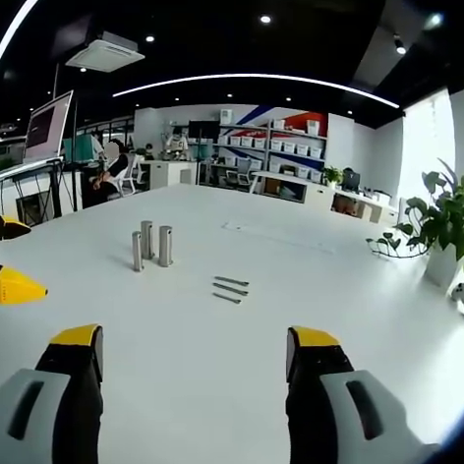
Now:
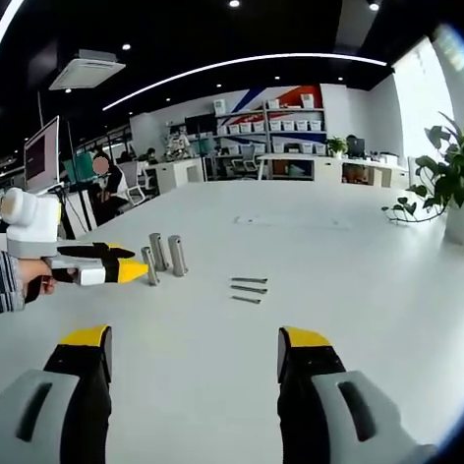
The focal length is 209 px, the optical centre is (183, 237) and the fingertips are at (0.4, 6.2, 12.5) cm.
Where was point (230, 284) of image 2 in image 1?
[212, 282]
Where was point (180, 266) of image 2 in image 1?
[166, 257]
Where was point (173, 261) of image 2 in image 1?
[160, 252]
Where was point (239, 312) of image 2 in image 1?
[219, 309]
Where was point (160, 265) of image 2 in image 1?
[146, 254]
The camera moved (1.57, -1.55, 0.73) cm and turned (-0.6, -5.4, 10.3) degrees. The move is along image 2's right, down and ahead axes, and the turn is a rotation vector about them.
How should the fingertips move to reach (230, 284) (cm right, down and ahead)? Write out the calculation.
In image 1: (212, 282)
Lens distortion: too large to triangulate
Depth ≈ 29.0 cm
Right of the camera ≈ 6.7 cm
Down from the camera ≈ 6.7 cm
Offset = (right, down, depth) - fingertips = (6.7, 6.7, 29.0) - (0.4, 6.2, 12.5) = (6.3, 0.5, 16.5) cm
Between the fingers? no
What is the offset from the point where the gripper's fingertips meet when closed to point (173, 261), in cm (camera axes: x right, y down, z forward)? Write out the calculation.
In image 1: (160, 252)
Lens distortion: small
With the camera's turn undone = (160, 252) rotated by (0.6, 5.4, -10.3) degrees = (183, 252)
Disparity in x = 183 - 173 = 10 px
Pixels from centre = 183 - 183 = 0 px
Depth = (focal length × move right - pixels from centre × move ahead) / disparity = (209 × 1.57 - 0 × 0.73) / 10 = (328.13 - 0) / 10 = 328.13 / 10 = 32.8 cm
Right of the camera = (x - centre x) × depth / focal length = (173 - 183) × 32.8 / 209 = -1.6 cm
Down from the camera = (y - centre y) × depth / focal length = (261 - 237) × 32.8 / 209 = 3.8 cm
Offset = (right, down, depth) - fingertips = (-1.6, 3.8, 32.8) - (0.4, 6.2, 12.5) = (-2.0, -2.4, 20.3) cm
Between the fingers? no
